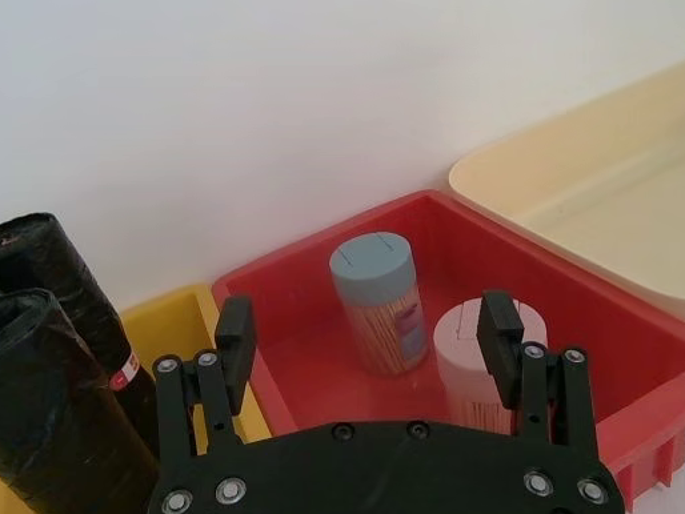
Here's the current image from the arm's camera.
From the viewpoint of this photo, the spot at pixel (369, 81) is 376 millimetres away.
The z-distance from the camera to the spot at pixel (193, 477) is 108 millimetres.
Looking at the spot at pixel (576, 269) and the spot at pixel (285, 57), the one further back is the spot at pixel (285, 57).
